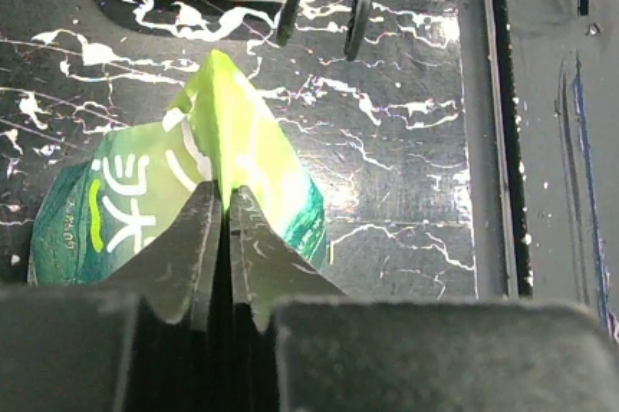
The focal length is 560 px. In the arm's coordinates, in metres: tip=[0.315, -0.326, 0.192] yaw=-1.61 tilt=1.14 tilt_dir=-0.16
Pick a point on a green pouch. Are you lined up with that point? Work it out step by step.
Green pouch: at (109, 204)
Spot straight below the gripper: (142, 237)
Gap right in the picture ≈ -0.027 m
Gap up in the picture ≈ 0.002 m
Picture right, in the arm's axes = (cos(yaw), sin(yaw)) = (cos(-1.61), sin(-1.61)) = (-0.039, -0.999)
Picture up, in the arm's axes = (-sin(yaw), cos(yaw)) = (0.999, -0.039)
Move = gap right * picture right + gap up * picture up = -0.027 * (-0.039, -0.999) + 0.002 * (0.999, -0.039) = (0.003, 0.027) m
Goal = tip + move = (0.315, -0.326) + (0.003, 0.027) = (0.318, -0.299) m
Length of the move = sqrt(0.003^2 + 0.027^2) = 0.027 m
Lined up (within 0.02 m)? 0.027 >= 0.02, so no
